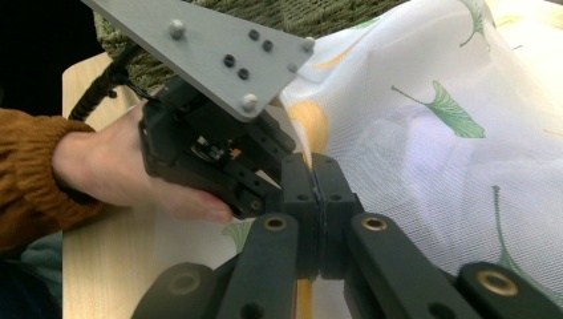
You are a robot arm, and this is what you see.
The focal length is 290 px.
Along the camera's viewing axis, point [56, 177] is 20 centimeters out.
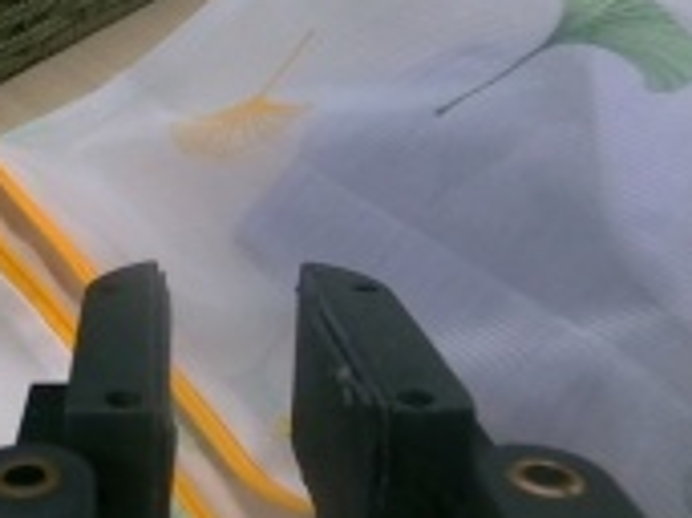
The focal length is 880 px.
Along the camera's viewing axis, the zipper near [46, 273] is 26 centimeters out.
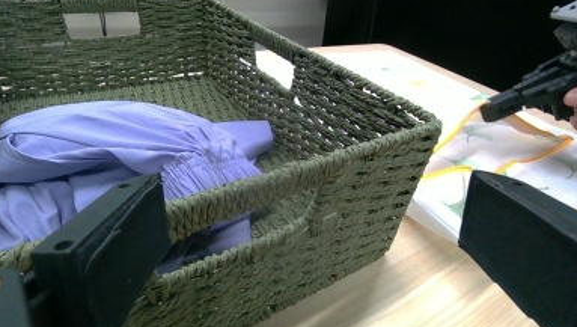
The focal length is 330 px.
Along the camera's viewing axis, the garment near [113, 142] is 20 centimeters out.
